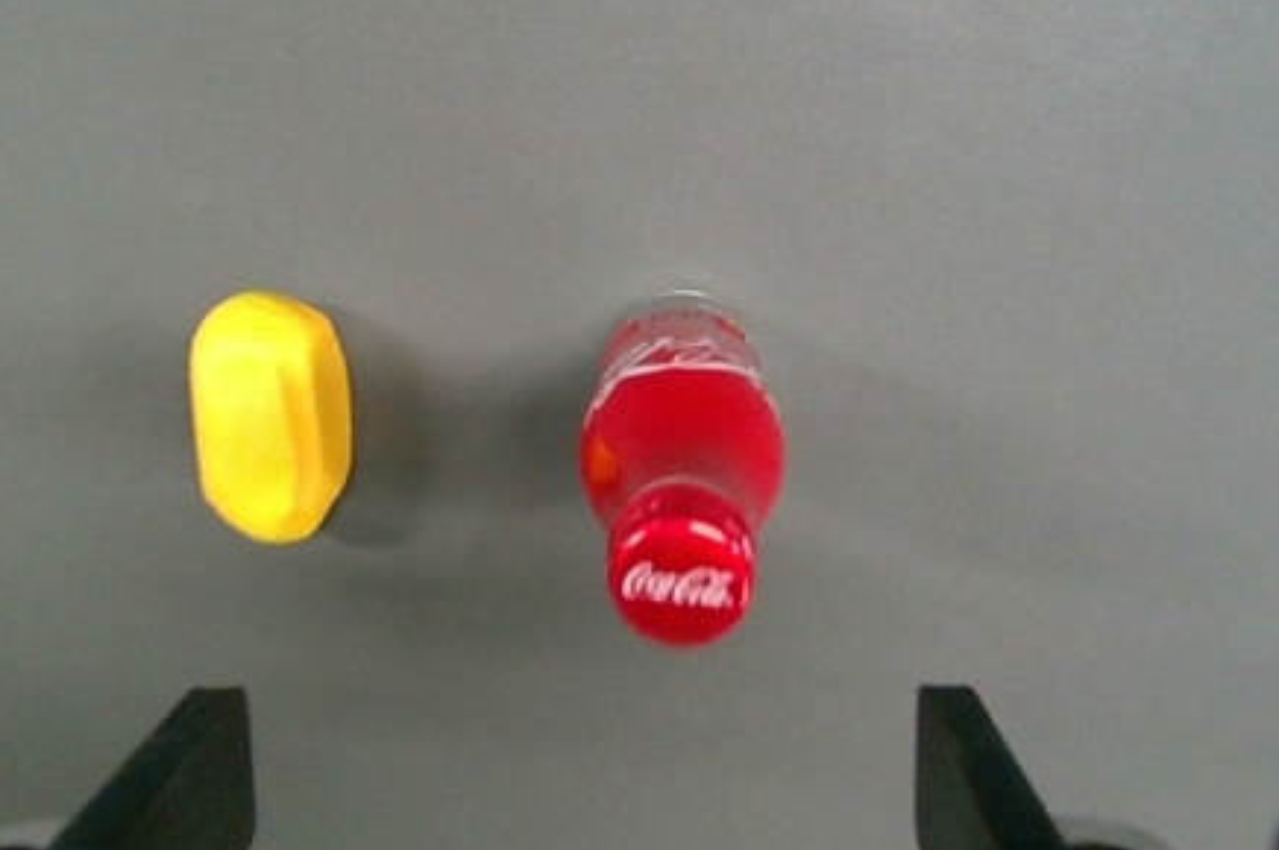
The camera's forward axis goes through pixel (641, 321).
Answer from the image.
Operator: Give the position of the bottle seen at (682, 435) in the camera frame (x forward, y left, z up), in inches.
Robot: (9.4, -0.3, -0.9)
